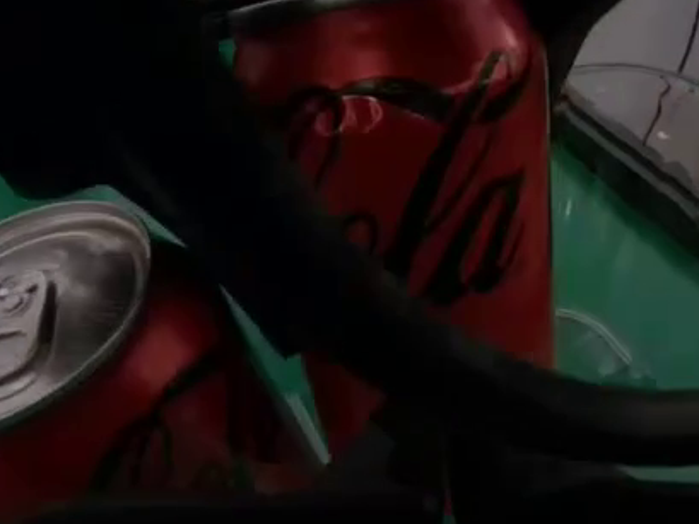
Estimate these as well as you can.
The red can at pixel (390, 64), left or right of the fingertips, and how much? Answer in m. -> It comes to 0.008 metres left.
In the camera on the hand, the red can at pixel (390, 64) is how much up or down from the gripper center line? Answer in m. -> Around 0.057 metres up, I think.
